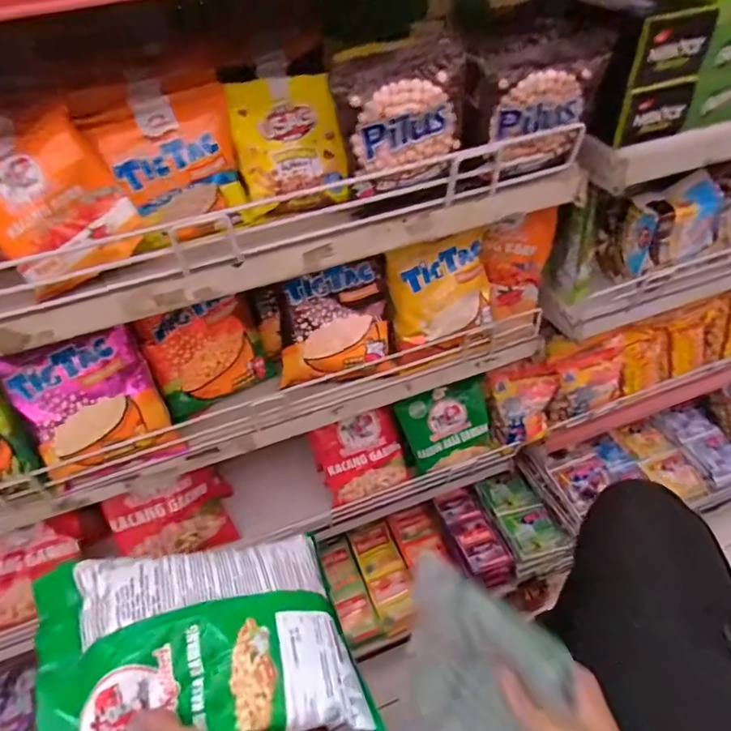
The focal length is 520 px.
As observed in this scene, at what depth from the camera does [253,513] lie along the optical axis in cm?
76.3

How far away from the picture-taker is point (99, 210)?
0.363 m

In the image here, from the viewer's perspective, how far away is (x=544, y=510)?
91.1cm

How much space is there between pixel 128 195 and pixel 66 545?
489 millimetres

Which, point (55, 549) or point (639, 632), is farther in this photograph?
point (55, 549)

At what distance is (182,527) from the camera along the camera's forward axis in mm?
670

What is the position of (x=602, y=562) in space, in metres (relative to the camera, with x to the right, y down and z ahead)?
(0.267, 0.221, 0.584)

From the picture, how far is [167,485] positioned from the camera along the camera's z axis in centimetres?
67.4

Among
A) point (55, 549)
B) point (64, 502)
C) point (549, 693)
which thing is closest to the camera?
point (549, 693)

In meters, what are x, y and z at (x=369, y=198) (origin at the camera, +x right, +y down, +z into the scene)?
(0.003, -0.130, 0.406)

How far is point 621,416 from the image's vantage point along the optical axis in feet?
2.877

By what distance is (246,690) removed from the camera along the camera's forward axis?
0.311 metres

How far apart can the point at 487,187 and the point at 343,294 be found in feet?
0.582

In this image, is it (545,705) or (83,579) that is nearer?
(545,705)

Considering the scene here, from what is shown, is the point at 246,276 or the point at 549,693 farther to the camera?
the point at 246,276

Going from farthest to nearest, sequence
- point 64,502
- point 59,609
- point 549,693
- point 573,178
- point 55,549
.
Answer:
point 55,549 → point 64,502 → point 573,178 → point 59,609 → point 549,693

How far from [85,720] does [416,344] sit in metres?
0.402

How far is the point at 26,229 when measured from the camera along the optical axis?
35.2 centimetres

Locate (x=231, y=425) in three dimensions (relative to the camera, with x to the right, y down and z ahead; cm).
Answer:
(-13.4, 5.9, 51.6)

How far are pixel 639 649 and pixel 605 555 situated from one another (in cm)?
9.4

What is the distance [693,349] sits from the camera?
79.8cm

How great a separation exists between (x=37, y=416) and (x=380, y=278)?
343 millimetres

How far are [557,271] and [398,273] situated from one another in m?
0.229
